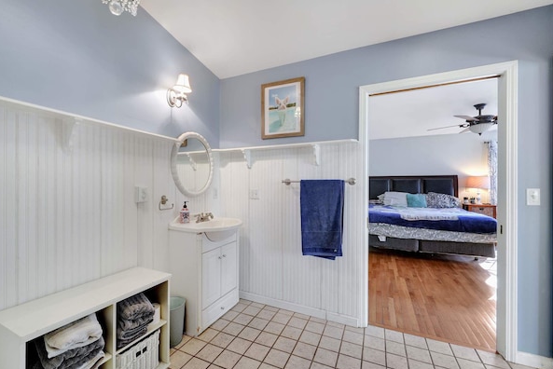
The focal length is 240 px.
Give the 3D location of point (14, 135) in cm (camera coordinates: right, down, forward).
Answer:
(-135, -25, 120)

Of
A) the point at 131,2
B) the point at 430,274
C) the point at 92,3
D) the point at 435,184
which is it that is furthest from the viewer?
the point at 435,184

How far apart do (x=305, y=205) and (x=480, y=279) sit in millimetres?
2835

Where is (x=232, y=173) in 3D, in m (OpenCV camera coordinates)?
(-0.49, -0.12, 2.62)

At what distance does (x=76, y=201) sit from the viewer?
145cm

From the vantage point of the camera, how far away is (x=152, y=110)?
1.94 m

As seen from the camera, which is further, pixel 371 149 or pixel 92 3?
pixel 371 149

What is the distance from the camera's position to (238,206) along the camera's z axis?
260 centimetres

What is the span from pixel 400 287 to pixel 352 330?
1.25 metres

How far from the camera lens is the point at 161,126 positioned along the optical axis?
203cm

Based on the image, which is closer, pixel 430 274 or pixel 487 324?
pixel 487 324

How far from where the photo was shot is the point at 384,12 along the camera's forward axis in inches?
69.2

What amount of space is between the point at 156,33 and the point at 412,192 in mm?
5883

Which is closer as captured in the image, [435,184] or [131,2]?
[131,2]

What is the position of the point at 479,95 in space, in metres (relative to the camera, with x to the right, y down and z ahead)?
(2.99, -1.32, 3.61)

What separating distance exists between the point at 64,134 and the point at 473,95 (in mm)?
4832

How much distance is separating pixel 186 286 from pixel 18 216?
117cm

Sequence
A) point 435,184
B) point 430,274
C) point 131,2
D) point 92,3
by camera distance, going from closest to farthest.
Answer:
1. point 131,2
2. point 92,3
3. point 430,274
4. point 435,184

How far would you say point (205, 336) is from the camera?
1.92m

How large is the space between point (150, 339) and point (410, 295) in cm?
262

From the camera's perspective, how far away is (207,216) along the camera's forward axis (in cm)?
233

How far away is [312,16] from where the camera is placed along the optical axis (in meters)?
1.86

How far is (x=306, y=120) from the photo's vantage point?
2328mm
